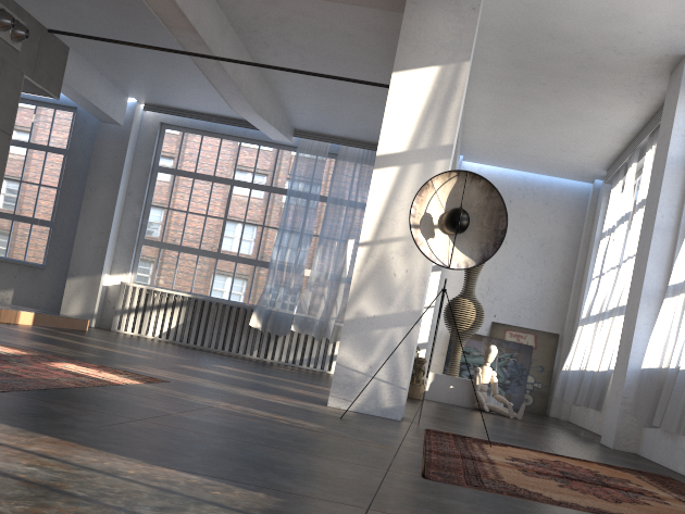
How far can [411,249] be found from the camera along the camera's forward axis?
7574 millimetres

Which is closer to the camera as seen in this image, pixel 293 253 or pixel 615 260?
pixel 615 260

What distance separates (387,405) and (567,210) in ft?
31.9

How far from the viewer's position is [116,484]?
2.59m

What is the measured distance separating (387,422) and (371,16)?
5.07 meters

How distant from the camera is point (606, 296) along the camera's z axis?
1277 cm

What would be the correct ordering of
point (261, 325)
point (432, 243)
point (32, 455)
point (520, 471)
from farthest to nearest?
1. point (261, 325)
2. point (432, 243)
3. point (520, 471)
4. point (32, 455)

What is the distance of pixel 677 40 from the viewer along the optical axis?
931 centimetres

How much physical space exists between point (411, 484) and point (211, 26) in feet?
26.8

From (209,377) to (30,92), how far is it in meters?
5.10

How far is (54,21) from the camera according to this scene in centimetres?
1305

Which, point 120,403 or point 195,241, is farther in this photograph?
point 195,241

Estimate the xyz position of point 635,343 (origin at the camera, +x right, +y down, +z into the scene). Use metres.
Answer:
(2.88, 0.85, 9.34)

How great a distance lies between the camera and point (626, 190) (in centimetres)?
1297

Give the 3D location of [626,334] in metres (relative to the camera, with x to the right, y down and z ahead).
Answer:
(2.90, 0.79, 9.72)

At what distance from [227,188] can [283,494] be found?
14.3 meters

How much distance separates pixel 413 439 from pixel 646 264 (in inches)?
177

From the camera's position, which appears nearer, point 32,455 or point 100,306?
point 32,455

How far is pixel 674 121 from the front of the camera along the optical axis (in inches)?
376

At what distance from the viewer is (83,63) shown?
14770 mm

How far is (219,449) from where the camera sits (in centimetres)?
370

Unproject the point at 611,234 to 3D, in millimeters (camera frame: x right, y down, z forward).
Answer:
(3857, -325, 13763)

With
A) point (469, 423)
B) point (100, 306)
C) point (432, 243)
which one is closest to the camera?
point (432, 243)
